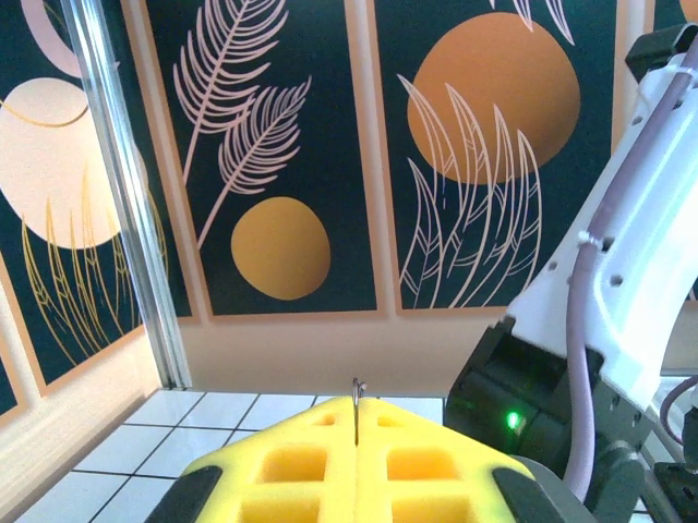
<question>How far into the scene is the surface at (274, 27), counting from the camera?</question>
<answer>63.3cm</answer>
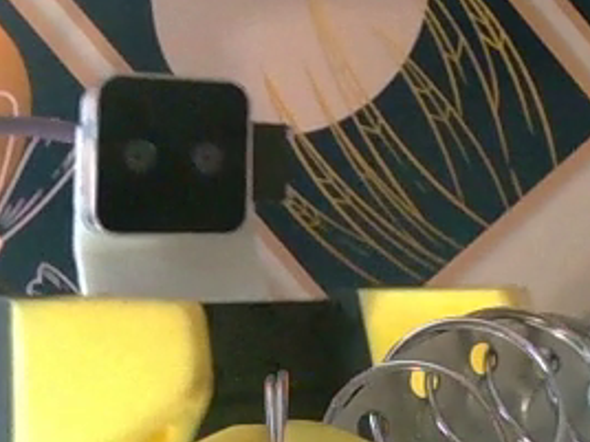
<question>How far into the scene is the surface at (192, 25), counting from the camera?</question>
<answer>77.2cm</answer>
